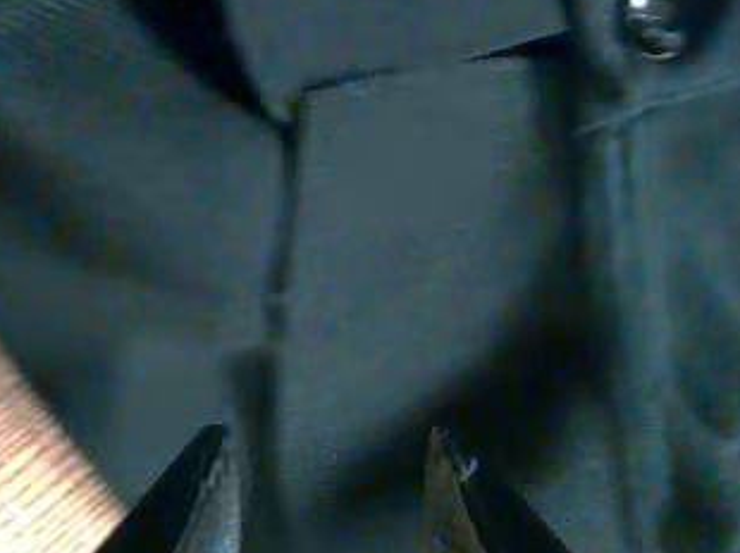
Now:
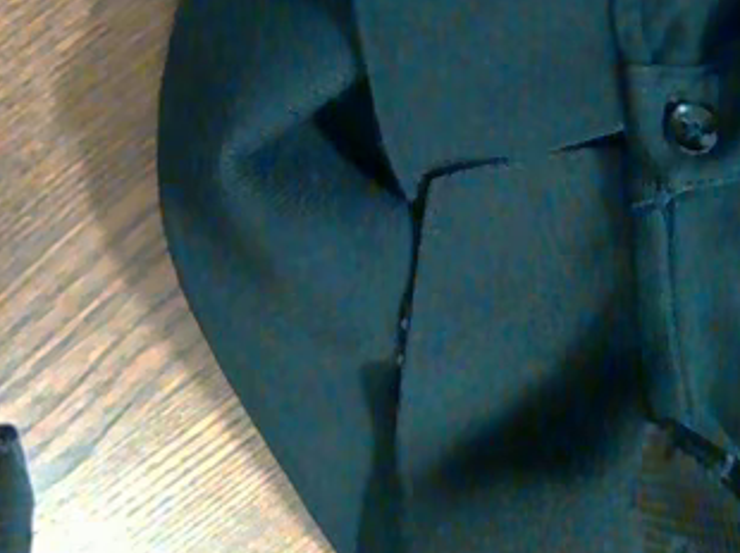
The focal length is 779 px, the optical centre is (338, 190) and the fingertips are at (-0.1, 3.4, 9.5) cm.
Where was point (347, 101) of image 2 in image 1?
out of view
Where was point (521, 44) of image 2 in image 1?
out of view
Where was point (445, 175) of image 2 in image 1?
[328, 87]
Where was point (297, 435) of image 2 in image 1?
[144, 462]
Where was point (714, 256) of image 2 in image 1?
[679, 194]
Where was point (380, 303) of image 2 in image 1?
[243, 269]
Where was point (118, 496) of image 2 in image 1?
out of view
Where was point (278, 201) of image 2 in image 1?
[76, 115]
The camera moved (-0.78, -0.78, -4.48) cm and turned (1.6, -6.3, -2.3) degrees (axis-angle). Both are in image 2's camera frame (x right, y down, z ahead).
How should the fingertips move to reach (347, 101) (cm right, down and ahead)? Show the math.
Match in image 1: out of view, so can't triangulate
Depth: about 14.7 cm
Right of the camera = (x - centre x) * depth / focal length = (347 - 338) * 14.7 / 779 = 0.2 cm
Down from the camera = (y - centre y) * depth / focal length = (101 - 190) * 14.7 / 779 = -1.7 cm
Offset = (right, down, depth) - fingertips = (0.2, -1.7, 14.7) - (-0.1, 3.4, 9.5) = (0.3, -5.1, 5.2) cm
If I closed now, would that point be between the fingertips? no
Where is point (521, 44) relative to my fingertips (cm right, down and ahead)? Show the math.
Match in image 1: out of view, so can't triangulate
Depth: about 15.3 cm
Right of the camera = (x - centre x) * depth / focal length = (521 - 338) * 15.3 / 779 = 3.6 cm
Down from the camera = (y - centre y) * depth / focal length = (44 - 190) * 15.3 / 779 = -2.9 cm
Offset = (right, down, depth) - fingertips = (3.6, -2.9, 15.3) - (-0.1, 3.4, 9.5) = (3.7, -6.3, 5.8) cm
If I closed now, would that point be between the fingertips? no
